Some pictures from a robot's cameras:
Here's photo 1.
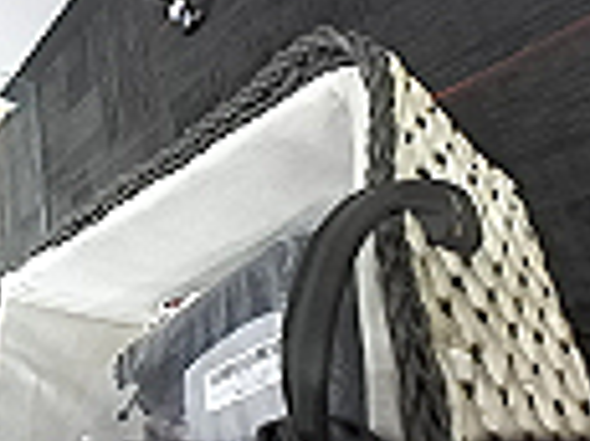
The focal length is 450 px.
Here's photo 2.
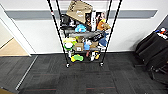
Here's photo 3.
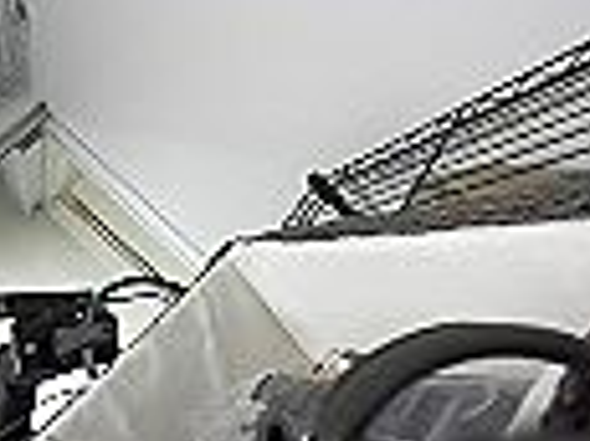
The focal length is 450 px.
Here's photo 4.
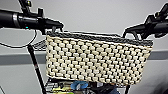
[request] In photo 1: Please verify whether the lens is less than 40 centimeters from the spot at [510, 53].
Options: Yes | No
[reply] No
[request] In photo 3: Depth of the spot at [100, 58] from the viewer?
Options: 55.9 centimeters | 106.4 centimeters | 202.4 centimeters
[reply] 106.4 centimeters
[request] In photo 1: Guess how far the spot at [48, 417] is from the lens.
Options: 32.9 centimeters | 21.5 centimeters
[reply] 32.9 centimeters
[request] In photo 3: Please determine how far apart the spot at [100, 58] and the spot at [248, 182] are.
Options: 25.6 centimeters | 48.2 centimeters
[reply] 48.2 centimeters
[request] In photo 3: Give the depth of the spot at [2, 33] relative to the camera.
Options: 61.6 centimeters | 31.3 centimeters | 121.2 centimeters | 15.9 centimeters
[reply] 121.2 centimeters
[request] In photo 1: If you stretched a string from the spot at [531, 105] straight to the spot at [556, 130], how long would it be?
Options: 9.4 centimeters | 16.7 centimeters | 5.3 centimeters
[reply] 5.3 centimeters
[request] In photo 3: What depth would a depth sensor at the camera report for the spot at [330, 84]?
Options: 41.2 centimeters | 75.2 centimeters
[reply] 75.2 centimeters
